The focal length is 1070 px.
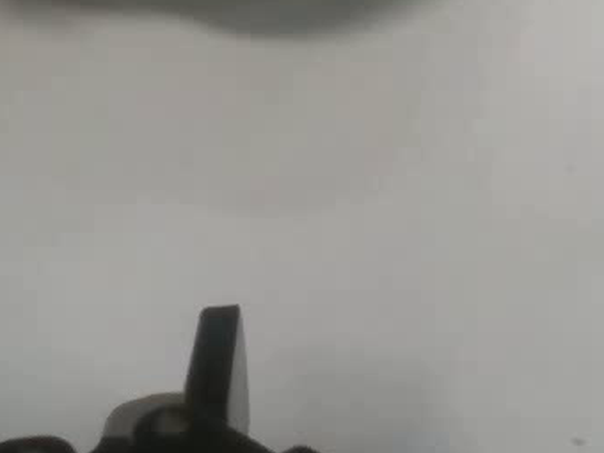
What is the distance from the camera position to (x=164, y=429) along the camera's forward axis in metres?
0.127

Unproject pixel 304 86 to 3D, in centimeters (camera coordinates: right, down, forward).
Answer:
(0.1, -4.4, 33.1)

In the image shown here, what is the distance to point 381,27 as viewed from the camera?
33.1 cm

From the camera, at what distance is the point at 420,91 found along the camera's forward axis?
13.03 inches

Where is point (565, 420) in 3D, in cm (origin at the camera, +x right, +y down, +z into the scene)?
(7.9, 5.8, 33.2)

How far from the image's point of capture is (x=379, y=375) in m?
0.332

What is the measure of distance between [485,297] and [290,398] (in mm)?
67

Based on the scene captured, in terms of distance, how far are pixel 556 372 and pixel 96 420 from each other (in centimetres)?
14.0

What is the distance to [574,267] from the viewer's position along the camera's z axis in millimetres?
332

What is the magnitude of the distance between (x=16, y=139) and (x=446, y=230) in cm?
13.6

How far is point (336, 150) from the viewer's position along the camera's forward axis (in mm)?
331

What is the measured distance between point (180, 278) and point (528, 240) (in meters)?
0.107

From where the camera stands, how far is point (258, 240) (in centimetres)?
33.2

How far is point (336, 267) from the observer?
0.332 meters

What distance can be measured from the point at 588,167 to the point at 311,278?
0.091m

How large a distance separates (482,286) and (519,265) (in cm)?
1.3

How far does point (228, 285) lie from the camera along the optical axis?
0.331 metres

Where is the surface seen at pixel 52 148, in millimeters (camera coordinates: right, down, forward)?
(-77, -24, 331)
